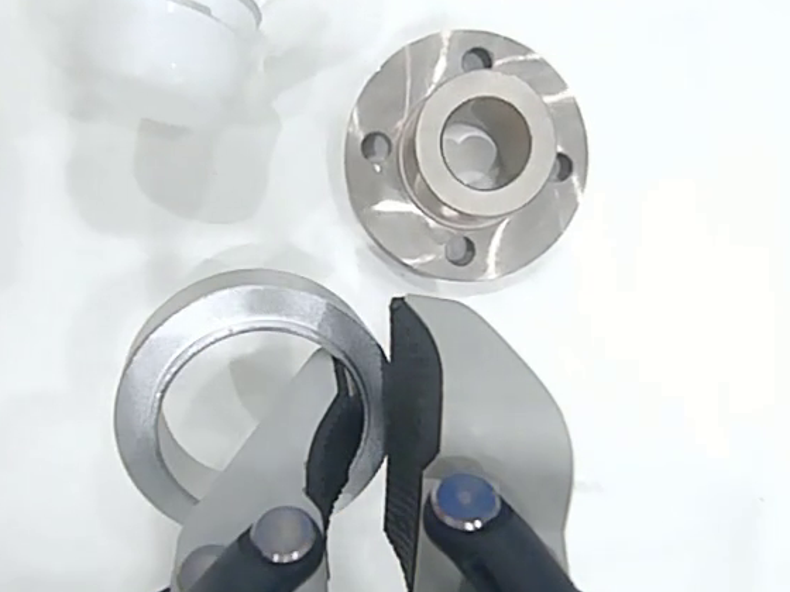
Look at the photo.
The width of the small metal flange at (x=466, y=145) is 6cm.
